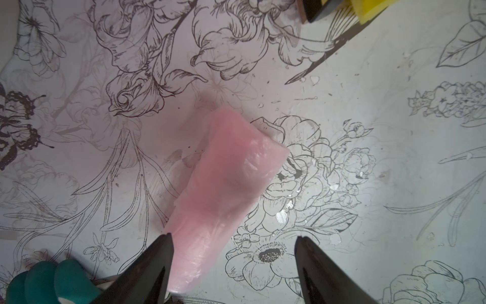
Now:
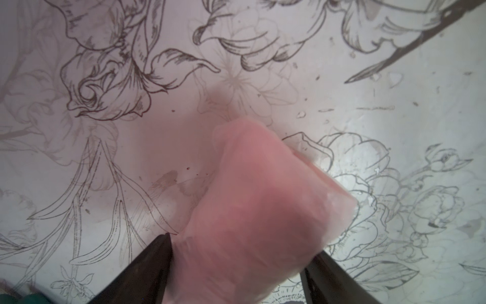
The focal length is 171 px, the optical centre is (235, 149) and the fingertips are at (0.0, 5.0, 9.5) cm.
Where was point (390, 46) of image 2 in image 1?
[308, 61]
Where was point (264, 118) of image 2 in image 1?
[237, 109]
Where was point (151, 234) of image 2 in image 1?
[163, 200]
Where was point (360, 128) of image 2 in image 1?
[299, 112]
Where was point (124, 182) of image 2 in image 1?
[145, 160]
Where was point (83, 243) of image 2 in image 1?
[112, 212]
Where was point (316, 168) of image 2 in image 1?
[274, 140]
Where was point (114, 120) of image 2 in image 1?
[139, 116]
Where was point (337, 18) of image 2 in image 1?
[275, 47]
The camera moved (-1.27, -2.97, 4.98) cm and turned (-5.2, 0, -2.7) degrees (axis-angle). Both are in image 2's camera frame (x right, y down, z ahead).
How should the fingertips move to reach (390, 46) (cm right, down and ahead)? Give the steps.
Same point in image 1: (308, 61)
Lens distortion: small
Corrected for the turn = (308, 61) rotated by (5.2, 0, 2.7) degrees = (316, 44)
Parallax in x = 316 - 390 = -74 px
Pixels from centre = 316 - 235 = 81 px
Depth = (focal length * move right - pixels from centre * move ahead) / parallax = (171 * (-1.27) - 81 * 4.98) / (-74) = (-217.17 - 403.38) / (-74) = -620.55 / (-74) = 8.4 cm
Right of the camera ≈ 7.7 cm
Down from the camera ≈ -4.7 cm
From the fingertips = (right, down, depth) - fingertips = (7.7, -4.7, 8.4) - (0.0, 5.0, 9.5) = (7.7, -9.7, -1.1) cm
Between the fingers? no
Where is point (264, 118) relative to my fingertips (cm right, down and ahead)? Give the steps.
Same point in image 1: (237, 109)
Lens distortion: small, but non-square pixels can throw off triangulation
Depth ≈ 9.7 cm
Right of the camera ≈ 1.6 cm
Down from the camera ≈ -1.6 cm
From the fingertips = (right, down, depth) - fingertips = (1.6, -1.6, 9.7) - (0.0, 5.0, 9.5) = (1.6, -6.6, 0.2) cm
Between the fingers? no
